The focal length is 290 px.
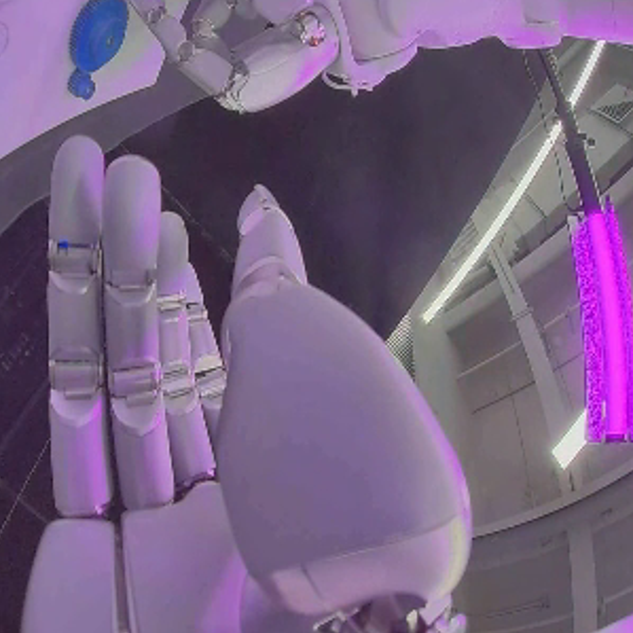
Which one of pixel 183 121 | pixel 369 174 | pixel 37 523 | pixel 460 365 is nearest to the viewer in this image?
pixel 37 523

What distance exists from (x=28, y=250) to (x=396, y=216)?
1.233 meters

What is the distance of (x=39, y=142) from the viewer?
16.2 cm

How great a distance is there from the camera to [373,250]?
113.2 cm

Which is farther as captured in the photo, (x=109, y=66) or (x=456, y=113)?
(x=456, y=113)

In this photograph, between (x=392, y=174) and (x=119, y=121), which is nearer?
(x=119, y=121)

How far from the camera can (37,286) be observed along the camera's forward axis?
51.4 cm

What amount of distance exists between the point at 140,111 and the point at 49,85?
208 mm

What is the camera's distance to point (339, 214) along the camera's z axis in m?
1.045

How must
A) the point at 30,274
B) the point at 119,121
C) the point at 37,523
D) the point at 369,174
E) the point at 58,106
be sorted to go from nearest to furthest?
1. the point at 58,106
2. the point at 119,121
3. the point at 37,523
4. the point at 30,274
5. the point at 369,174

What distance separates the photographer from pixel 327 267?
1138mm

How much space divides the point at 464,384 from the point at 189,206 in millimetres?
2618

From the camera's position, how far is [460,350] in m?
2.807

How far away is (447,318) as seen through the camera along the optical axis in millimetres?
2935

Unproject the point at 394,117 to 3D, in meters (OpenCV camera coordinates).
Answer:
(0.291, -0.551, 0.904)

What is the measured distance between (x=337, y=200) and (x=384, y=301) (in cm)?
43.0

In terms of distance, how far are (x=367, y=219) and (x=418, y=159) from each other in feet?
0.876

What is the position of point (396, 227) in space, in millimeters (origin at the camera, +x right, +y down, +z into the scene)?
(322, -276, 1097)

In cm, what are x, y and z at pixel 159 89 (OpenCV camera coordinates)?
(-22.5, -27.4, 33.1)

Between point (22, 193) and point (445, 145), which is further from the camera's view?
point (445, 145)

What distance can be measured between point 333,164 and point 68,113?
87.4cm

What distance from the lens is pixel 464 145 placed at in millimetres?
983

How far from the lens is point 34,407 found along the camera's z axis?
0.458 meters
